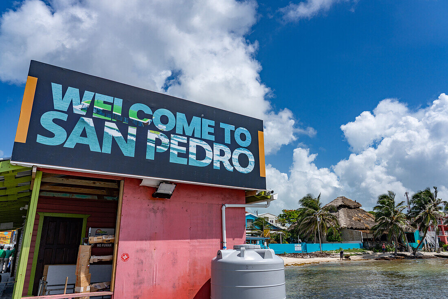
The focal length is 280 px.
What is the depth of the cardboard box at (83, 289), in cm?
687.5
